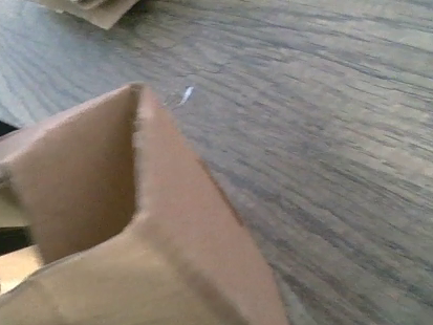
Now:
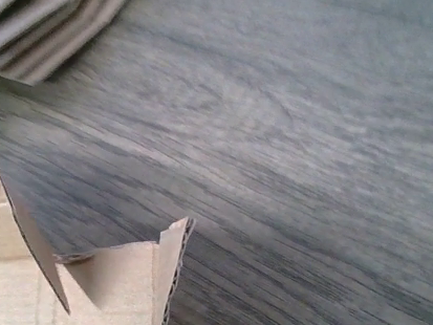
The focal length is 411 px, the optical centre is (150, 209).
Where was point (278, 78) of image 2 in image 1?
out of view
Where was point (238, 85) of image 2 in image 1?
out of view
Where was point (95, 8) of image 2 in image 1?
out of view
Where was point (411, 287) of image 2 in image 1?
out of view
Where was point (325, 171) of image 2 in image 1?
out of view
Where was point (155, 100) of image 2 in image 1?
out of view
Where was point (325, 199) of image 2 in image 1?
out of view
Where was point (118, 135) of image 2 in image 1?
out of view
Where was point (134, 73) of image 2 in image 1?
out of view
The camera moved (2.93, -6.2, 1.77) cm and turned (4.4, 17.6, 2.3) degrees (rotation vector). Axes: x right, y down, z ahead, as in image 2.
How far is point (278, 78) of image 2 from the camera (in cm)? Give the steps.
In image 1: out of view, so can't triangulate
Depth by eye: about 18.3 cm
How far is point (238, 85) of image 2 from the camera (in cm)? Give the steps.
In image 1: out of view, so can't triangulate
Depth by eye: about 18.9 cm
